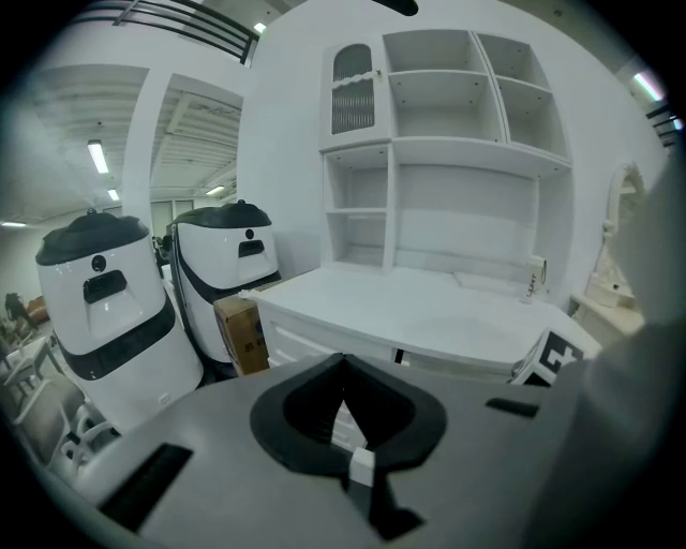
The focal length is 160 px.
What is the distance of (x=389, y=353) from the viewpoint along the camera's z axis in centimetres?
28.5

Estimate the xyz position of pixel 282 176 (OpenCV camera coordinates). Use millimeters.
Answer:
(-435, -715, 1030)

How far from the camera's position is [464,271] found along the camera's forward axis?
675 mm

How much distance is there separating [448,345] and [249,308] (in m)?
0.60

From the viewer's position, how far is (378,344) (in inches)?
11.43

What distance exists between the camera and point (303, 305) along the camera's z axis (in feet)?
1.32

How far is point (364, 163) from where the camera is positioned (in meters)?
0.68

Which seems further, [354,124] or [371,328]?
[354,124]

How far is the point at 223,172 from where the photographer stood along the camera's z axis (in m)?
3.37

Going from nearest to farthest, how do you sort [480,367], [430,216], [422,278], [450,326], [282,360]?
[480,367] < [450,326] < [282,360] < [422,278] < [430,216]

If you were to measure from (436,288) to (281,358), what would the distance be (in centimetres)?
56.8

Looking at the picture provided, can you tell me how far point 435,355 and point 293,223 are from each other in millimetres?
1114

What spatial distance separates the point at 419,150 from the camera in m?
0.51

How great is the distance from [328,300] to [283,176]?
105.8 centimetres

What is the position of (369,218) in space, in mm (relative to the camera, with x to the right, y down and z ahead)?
(143, -304, 833)

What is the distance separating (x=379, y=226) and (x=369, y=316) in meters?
0.60

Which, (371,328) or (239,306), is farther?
(239,306)

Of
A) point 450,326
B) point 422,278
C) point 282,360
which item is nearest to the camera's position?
point 450,326

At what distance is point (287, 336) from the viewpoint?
420mm

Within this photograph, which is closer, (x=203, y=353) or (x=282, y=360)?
(x=282, y=360)

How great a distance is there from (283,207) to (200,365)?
1178mm

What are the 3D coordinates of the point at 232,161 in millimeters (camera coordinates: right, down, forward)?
(-2722, -2806, 3054)

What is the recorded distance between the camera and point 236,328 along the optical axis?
0.51m
